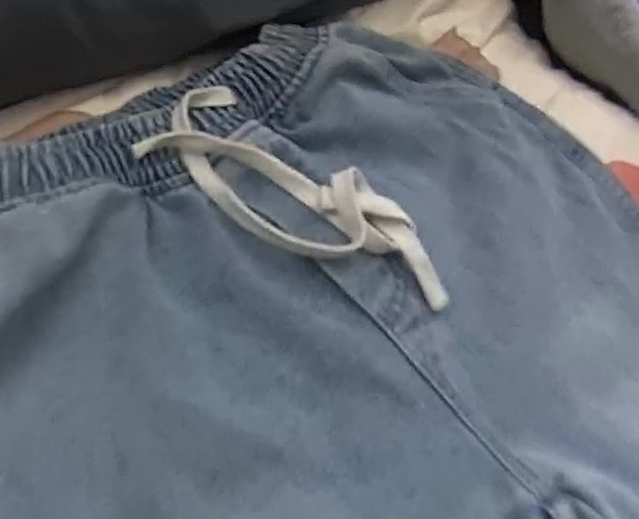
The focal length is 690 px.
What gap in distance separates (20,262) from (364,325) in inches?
6.51

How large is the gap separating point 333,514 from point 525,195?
26.4 cm

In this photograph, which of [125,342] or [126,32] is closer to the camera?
[125,342]

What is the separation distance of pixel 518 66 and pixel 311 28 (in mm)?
171

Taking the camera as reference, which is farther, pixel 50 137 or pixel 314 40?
pixel 314 40

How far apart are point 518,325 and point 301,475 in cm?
17.9

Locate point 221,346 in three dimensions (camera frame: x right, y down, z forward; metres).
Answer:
(-0.043, 0.038, 0.300)

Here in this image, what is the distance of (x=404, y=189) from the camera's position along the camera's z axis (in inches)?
16.03

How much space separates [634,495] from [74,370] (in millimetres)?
339

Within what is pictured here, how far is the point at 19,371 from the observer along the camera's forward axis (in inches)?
10.11

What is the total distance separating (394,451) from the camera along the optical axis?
0.977ft

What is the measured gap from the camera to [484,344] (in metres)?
0.368

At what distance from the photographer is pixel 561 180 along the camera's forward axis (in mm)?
467

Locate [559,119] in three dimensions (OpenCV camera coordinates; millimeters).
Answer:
(185, -110, 499)

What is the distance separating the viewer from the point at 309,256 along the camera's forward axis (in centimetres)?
33.6

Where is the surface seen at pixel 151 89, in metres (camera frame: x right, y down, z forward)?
(-0.098, -0.106, 0.403)

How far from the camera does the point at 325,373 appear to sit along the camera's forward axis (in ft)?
1.029

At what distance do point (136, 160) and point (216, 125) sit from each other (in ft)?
0.179

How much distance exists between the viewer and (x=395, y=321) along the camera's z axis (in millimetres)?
344

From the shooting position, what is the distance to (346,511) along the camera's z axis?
267 mm

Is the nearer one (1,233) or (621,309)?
(1,233)
